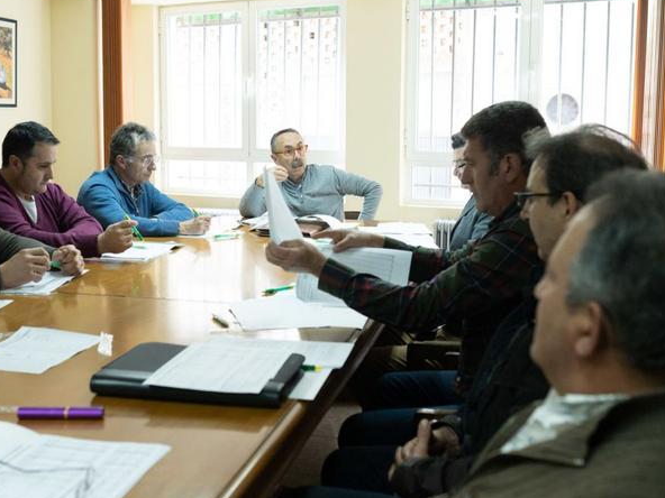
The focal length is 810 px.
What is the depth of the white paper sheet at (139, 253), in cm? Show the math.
Edge pixels: (98, 260), (181, 245)
Actual span across the view ≈ 35.1 cm
Apparent span = √((181 - 98)² + (260 - 245)²) = 84 px
Depth = focal length · actual span / apparent span = 810 · 35.1 / 84 = 338.5 cm
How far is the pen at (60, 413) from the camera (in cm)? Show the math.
Edge pixels: (16, 413), (104, 413)
Actual span across the view ≈ 15.6 cm
Apparent span = 104 - 16 = 88 px
Depth = focal length · actual span / apparent span = 810 · 15.6 / 88 = 143.6 cm
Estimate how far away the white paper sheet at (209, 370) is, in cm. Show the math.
Edge pixels: (144, 384), (292, 352)
Actual span across the view ≈ 30.7 cm
Apparent span = √((292 - 144)² + (384 - 352)²) = 151 px
Depth = focal length · actual span / apparent span = 810 · 30.7 / 151 = 164.7 cm
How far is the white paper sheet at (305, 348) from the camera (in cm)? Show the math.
Edge pixels: (205, 341), (351, 350)
Actual span across the view ≈ 33.6 cm
Apparent span = √((351 - 205)² + (350 - 341)²) = 146 px
Depth = focal length · actual span / apparent span = 810 · 33.6 / 146 = 186.4 cm
